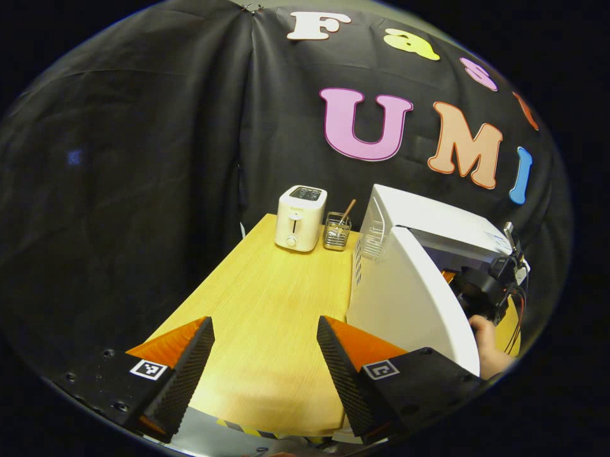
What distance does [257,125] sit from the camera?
65.4 cm

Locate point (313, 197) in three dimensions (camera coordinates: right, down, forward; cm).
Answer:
(2.7, -10.3, 58.2)

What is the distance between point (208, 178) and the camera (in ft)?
2.020

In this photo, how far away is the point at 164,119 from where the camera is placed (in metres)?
0.338

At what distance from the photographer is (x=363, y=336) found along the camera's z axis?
0.365 ft

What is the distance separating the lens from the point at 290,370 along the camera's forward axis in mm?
258

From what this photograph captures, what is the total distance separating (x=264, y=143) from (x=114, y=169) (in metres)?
0.541

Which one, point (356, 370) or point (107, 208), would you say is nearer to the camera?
point (356, 370)

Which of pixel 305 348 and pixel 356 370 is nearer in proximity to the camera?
pixel 356 370

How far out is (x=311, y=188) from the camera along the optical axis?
659 millimetres

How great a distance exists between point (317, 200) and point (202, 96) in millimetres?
517

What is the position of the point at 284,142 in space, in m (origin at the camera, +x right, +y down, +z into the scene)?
(-0.064, -0.365, 0.695)

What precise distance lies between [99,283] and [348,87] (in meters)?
0.976

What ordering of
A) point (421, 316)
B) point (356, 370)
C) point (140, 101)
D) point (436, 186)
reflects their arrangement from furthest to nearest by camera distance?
point (436, 186) → point (140, 101) → point (421, 316) → point (356, 370)

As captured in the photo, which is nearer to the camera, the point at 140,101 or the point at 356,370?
the point at 356,370

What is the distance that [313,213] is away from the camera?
0.529 m

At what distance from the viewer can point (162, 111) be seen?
0.325m

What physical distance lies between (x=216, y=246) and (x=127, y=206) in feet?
1.517

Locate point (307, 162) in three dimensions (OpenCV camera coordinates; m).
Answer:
(0.018, -0.280, 0.724)

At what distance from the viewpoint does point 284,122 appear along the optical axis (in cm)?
65.7

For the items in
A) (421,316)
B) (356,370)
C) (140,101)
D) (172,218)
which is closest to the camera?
(356,370)

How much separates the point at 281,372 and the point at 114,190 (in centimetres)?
51.3

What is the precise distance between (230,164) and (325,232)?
0.444m
